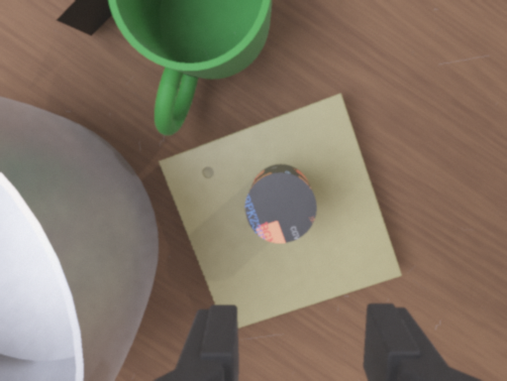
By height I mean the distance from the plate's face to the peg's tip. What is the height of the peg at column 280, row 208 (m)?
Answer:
roughly 0.046 meters
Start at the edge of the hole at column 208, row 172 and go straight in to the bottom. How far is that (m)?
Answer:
roughly 0.003 meters
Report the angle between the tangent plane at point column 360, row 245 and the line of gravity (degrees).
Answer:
roughly 90 degrees
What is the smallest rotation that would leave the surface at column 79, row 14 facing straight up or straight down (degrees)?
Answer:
roughly 90 degrees
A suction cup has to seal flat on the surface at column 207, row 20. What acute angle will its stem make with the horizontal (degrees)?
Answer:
roughly 90 degrees
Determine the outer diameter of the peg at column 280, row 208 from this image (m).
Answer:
roughly 0.038 meters
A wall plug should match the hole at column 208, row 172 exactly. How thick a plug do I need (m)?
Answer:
roughly 0.007 meters
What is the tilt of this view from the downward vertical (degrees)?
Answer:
roughly 10 degrees
